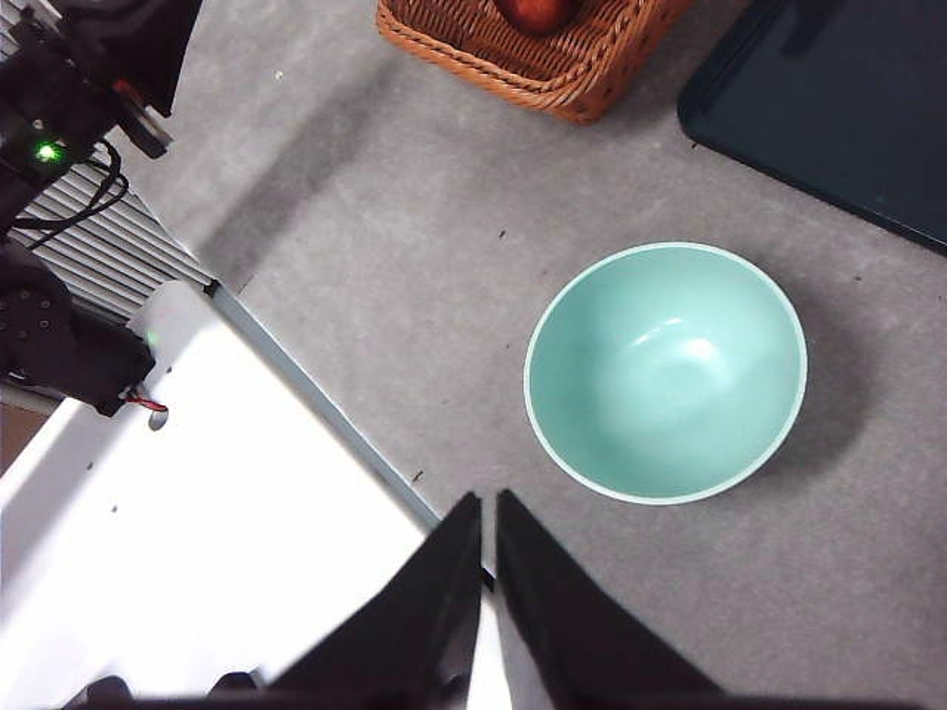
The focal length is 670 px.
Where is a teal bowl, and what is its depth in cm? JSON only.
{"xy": [666, 373], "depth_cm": 33.8}
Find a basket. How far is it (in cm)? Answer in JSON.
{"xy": [570, 74], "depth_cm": 35.5}
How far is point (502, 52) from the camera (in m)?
0.458
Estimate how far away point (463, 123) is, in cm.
46.4
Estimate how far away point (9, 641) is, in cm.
48.1
